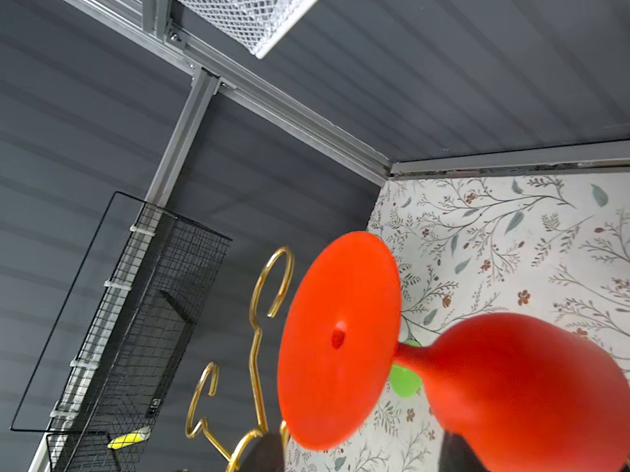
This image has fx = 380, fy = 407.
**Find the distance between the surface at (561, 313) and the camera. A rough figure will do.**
36 centimetres

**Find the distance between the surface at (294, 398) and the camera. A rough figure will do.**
15 centimetres

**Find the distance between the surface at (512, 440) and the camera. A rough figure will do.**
16 centimetres

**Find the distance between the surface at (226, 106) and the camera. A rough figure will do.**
71 centimetres

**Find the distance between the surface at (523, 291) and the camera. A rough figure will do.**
41 centimetres

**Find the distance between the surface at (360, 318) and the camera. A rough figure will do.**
13 centimetres

